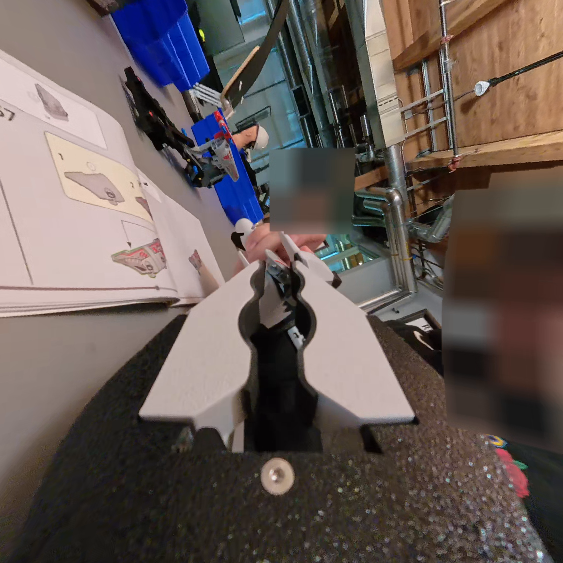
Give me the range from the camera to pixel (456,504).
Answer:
4.6 centimetres.
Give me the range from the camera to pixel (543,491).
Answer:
25.6 centimetres.
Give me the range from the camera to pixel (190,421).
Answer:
6.2 centimetres.
